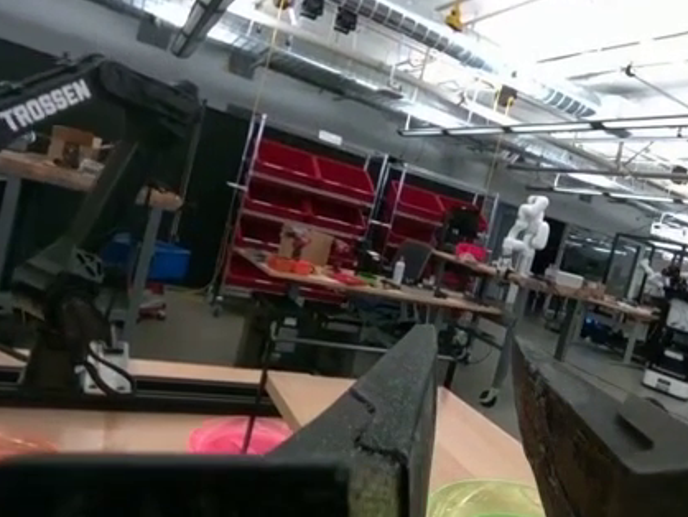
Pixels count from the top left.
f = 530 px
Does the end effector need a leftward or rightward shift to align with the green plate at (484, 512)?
right
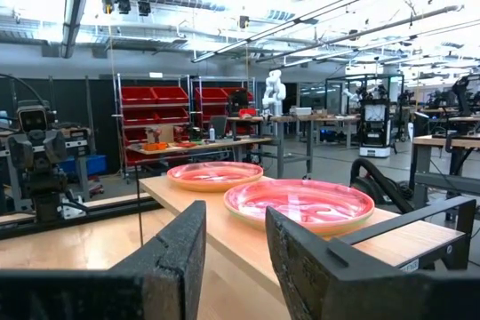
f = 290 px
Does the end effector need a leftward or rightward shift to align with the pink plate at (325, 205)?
right
